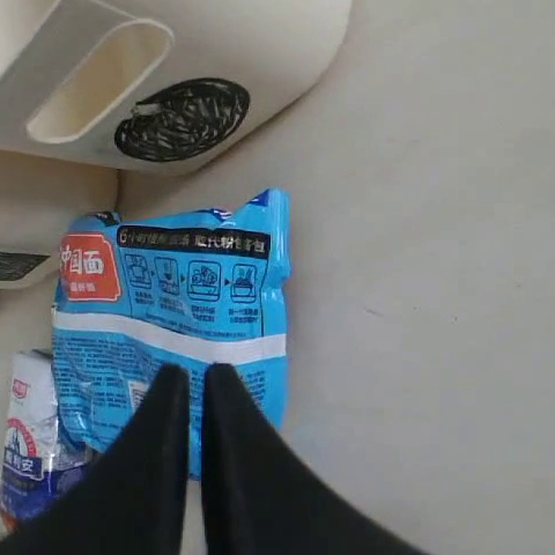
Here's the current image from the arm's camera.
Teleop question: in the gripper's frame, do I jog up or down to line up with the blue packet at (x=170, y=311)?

It's down in the gripper's frame.

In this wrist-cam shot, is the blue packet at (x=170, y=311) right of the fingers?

No.

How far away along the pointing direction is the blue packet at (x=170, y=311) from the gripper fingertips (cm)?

14.0 centimetres from the fingertips.

